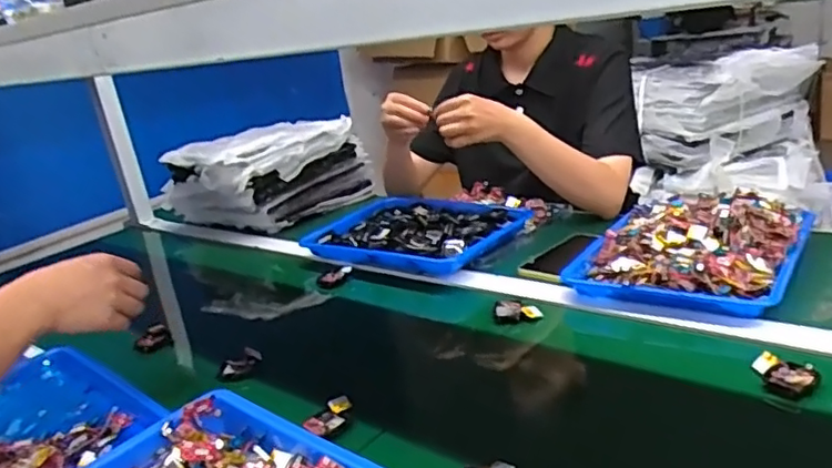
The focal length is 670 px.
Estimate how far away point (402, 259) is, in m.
1.092
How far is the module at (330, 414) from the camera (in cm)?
67.5
